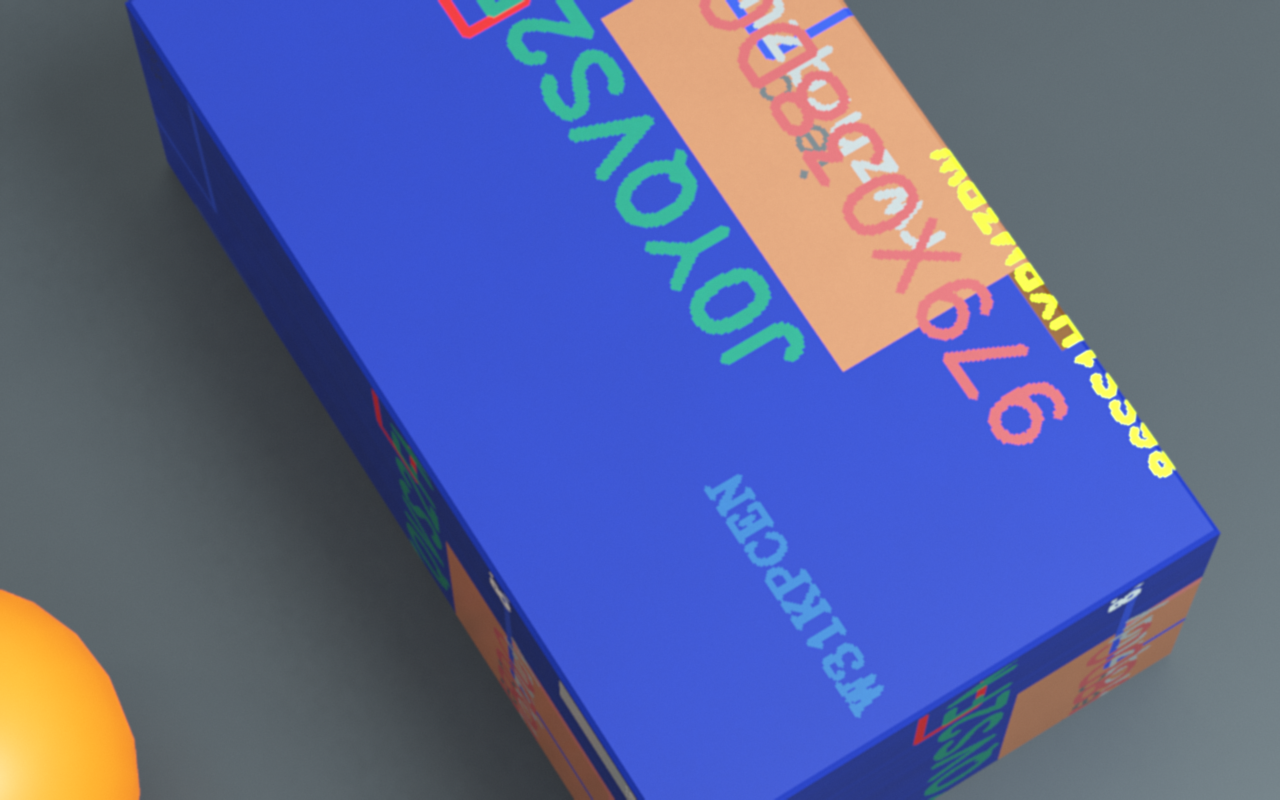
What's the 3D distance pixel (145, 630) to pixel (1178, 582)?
about 16.4 cm

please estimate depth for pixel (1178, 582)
about 61.2 cm

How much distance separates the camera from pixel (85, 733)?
about 60.4 cm

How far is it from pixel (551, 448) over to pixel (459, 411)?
about 1.5 cm

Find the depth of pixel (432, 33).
about 62.6 cm

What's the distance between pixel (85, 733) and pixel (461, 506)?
about 6.4 cm

